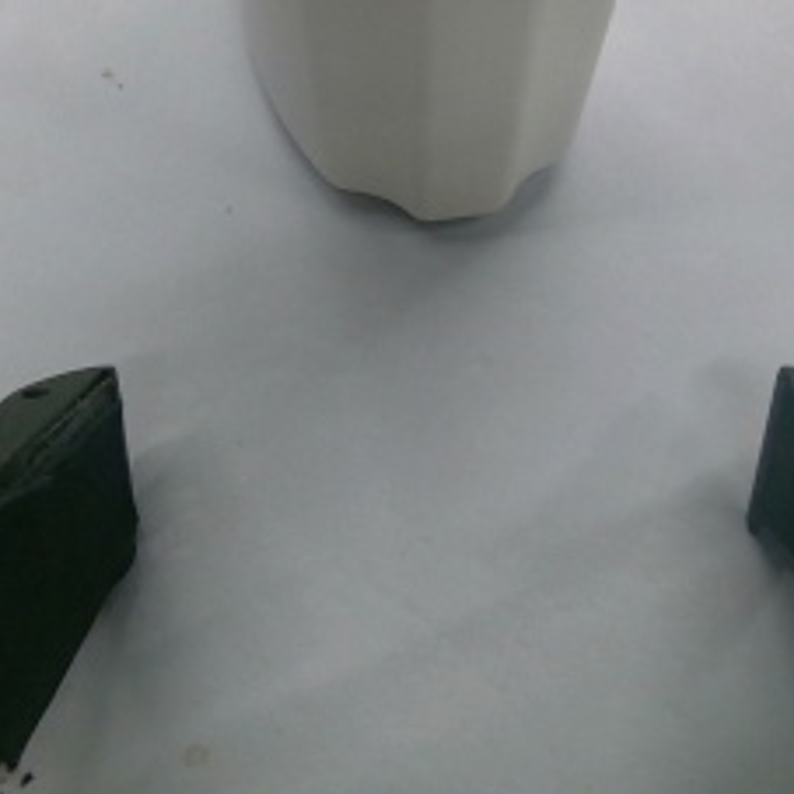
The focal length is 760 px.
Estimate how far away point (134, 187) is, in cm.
12.5
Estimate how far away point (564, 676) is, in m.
0.095
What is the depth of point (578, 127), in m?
0.132
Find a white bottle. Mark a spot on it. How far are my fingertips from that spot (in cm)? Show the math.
Where the fingertips would meet: pixel (463, 433), depth ≈ 11.2 cm
White bottle: pixel (424, 89), depth ≈ 9.7 cm
Forward = object depth - fingertip depth = 9.7 - 11.2 = -1.5 cm
Right of the fingertips ≈ -0.6 cm
Down from the fingertips ≈ -4.4 cm
Total distance = √(forward² + right² + down²) = √((-1.5)² + (-0.6)² + (-4.4)²) = 4.7 cm
